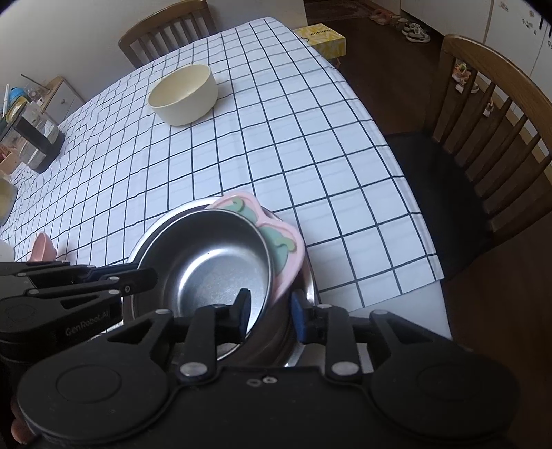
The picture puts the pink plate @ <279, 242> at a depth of 15.9 centimetres.
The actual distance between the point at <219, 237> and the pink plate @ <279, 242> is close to 5.8 centimetres.
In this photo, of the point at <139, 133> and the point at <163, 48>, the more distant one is the point at <163, 48>.
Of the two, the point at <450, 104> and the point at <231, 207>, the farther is the point at <450, 104>.
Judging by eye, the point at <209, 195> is 30.4 centimetres from the camera.
